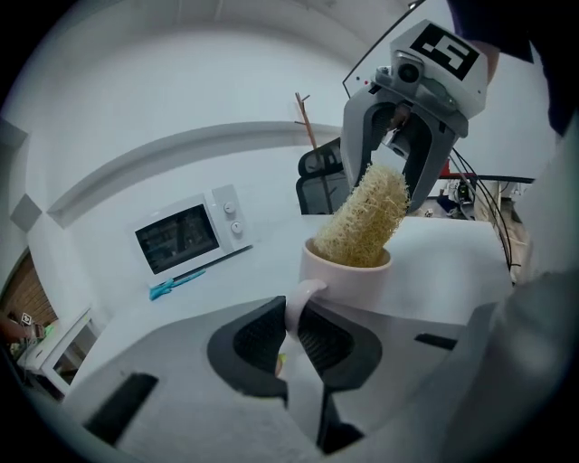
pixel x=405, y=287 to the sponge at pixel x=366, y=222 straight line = 6.3 inches
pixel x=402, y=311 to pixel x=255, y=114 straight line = 46.2 inches
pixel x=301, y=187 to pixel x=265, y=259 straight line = 25.4 inches
